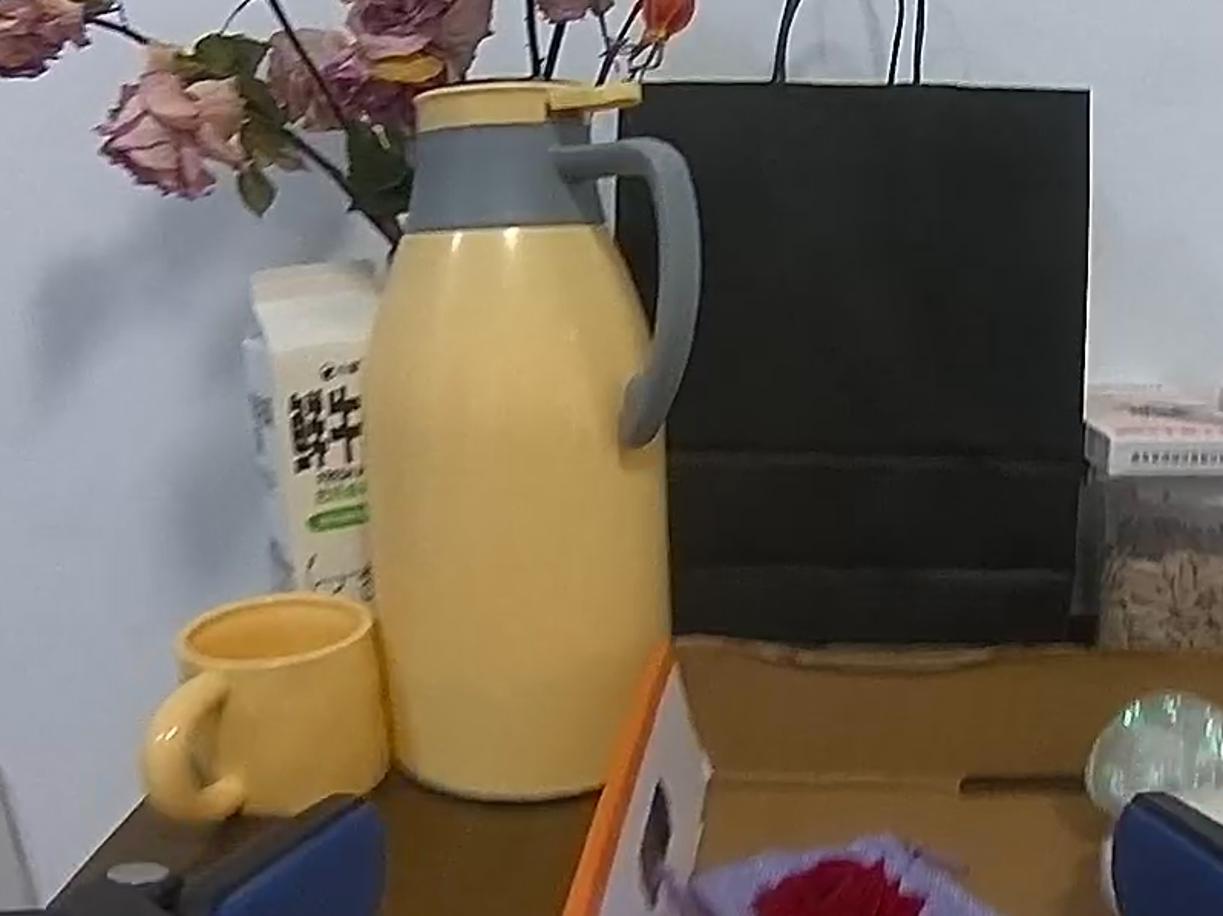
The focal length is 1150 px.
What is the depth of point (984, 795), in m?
0.50
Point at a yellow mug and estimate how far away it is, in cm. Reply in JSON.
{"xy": [276, 703], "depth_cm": 46.2}
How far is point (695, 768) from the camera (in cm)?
49.0
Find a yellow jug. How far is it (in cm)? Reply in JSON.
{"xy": [523, 386], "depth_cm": 45.9}
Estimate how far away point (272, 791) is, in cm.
47.2
